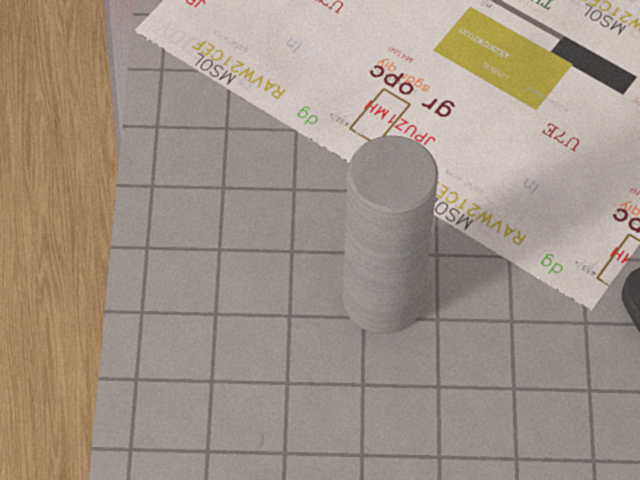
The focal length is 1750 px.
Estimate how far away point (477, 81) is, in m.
0.676
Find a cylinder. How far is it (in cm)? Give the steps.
Position in the image: (388, 232)
Opposite edges: (345, 229), (430, 239)
Span in the image = √((430 − 345)² + (239 − 229)²) = 86 px
Actual span ≈ 2.8 cm
Distance = focal length × actual span ÷ span in the image = 1750 × 2.8 ÷ 86 = 57.0 cm
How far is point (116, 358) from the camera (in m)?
0.616
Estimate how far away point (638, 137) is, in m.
0.664
